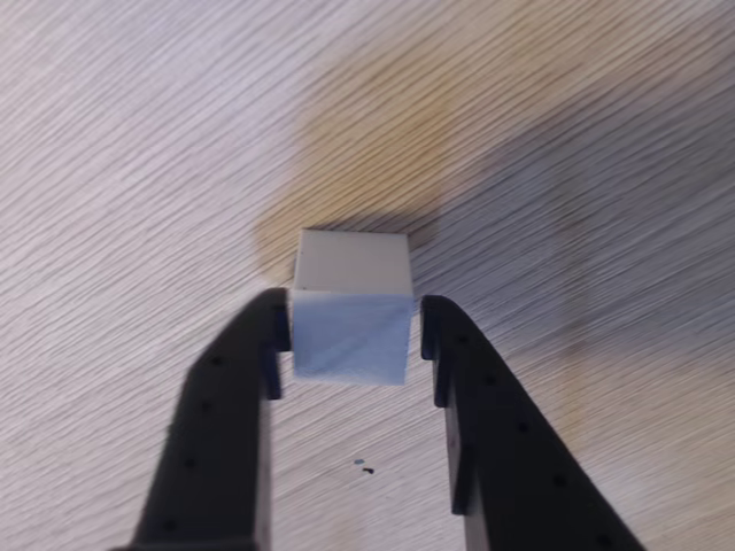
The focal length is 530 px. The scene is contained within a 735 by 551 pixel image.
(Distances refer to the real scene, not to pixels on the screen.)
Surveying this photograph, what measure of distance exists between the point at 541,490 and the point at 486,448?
0.50 inches

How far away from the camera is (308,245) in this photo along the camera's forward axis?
0.13 meters

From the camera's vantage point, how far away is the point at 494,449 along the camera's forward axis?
3.11 inches

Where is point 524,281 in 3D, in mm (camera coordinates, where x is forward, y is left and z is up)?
(148, -49, -6)

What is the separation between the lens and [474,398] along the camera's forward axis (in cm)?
9.1

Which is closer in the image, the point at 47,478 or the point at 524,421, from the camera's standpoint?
the point at 524,421

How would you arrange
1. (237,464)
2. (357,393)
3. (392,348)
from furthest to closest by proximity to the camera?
(357,393) > (392,348) > (237,464)

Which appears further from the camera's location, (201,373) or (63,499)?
(63,499)

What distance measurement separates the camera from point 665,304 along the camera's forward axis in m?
0.15

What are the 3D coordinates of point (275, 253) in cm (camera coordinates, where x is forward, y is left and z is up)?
(14.4, 2.3, 0.2)

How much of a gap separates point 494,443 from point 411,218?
0.239ft

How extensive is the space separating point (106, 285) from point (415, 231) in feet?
0.31

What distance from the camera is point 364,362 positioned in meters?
0.12

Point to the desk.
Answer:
[575, 138]

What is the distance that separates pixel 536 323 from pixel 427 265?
0.132ft

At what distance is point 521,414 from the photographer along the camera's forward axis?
0.09 m

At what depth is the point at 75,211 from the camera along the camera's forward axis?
0.453 feet

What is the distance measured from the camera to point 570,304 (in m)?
0.15

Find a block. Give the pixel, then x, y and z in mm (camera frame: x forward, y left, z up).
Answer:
(351, 320), at (117, 1, -14)
